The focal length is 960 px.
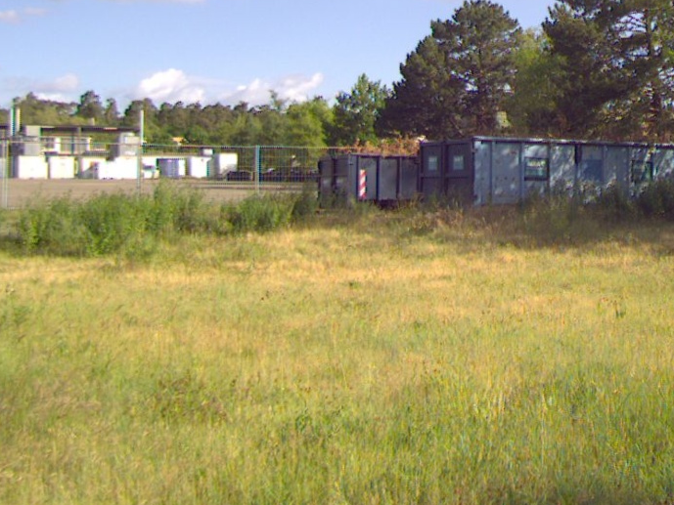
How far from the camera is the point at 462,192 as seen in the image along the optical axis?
61.1 ft

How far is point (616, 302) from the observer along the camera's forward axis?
30.4 feet

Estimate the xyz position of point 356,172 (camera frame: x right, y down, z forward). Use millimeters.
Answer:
(571, -2121, 26988)

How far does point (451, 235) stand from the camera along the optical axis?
16.0m

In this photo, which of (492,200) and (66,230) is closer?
(66,230)

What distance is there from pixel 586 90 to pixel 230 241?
4388cm

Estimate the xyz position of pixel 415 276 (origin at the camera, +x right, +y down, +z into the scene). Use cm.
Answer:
(97, 29, 1194)

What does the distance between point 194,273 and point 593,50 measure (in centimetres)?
5182

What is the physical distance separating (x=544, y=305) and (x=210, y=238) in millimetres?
7126

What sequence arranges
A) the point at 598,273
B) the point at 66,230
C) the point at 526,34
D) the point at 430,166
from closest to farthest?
the point at 598,273
the point at 66,230
the point at 430,166
the point at 526,34

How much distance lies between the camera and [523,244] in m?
15.0

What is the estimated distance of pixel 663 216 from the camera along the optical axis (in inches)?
723

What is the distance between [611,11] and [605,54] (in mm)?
2734

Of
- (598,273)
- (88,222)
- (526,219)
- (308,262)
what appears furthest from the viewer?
(526,219)

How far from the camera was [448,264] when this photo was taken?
43.0 feet

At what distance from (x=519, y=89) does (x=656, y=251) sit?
62747mm

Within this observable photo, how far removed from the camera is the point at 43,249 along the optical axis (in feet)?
48.2

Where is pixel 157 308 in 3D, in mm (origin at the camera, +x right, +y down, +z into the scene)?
(-1677, 500, 9935)

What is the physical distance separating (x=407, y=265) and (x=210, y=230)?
15.5ft

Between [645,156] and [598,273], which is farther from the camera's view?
[645,156]

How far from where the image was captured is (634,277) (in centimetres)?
1149

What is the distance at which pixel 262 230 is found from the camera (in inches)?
642

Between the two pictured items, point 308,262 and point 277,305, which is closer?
point 277,305
